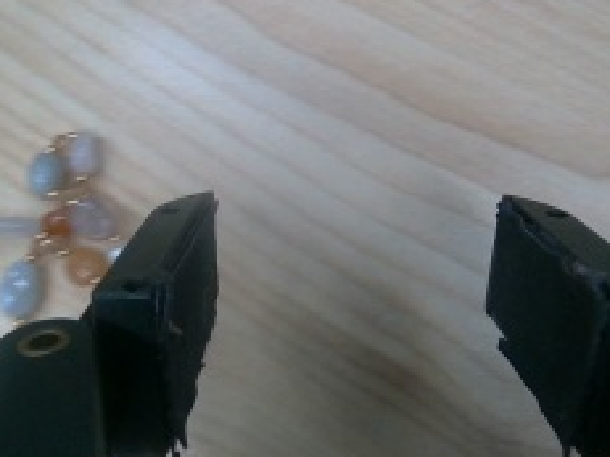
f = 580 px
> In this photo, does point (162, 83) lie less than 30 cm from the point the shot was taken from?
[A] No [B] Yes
B
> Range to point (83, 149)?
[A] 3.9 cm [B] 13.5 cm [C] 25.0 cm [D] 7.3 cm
B
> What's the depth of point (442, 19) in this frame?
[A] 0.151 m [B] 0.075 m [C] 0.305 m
A
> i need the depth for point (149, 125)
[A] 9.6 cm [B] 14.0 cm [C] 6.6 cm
B
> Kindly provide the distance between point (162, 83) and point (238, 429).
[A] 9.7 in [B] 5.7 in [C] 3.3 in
C
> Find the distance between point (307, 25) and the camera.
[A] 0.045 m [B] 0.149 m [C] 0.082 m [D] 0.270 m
B
